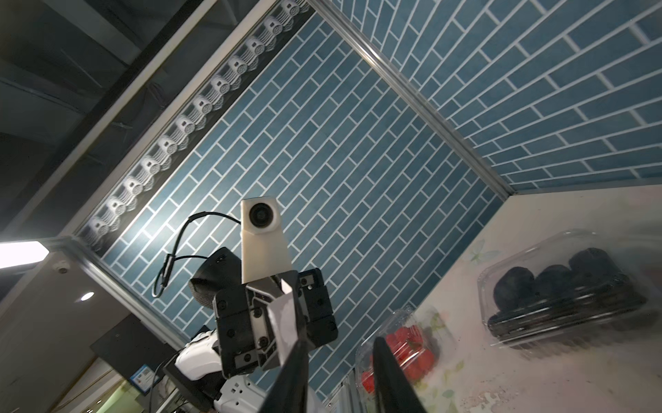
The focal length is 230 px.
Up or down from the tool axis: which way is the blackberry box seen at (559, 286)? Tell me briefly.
It's down.
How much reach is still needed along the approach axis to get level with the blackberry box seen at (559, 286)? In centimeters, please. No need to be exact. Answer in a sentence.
The blackberry box seen at (559, 286) lies ahead of the gripper tips, along the gripper axis, by 21 cm.
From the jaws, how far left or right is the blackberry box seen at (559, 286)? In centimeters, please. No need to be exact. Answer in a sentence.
In the left-right direction, the blackberry box seen at (559, 286) is displaced from the claw by 33 cm right.
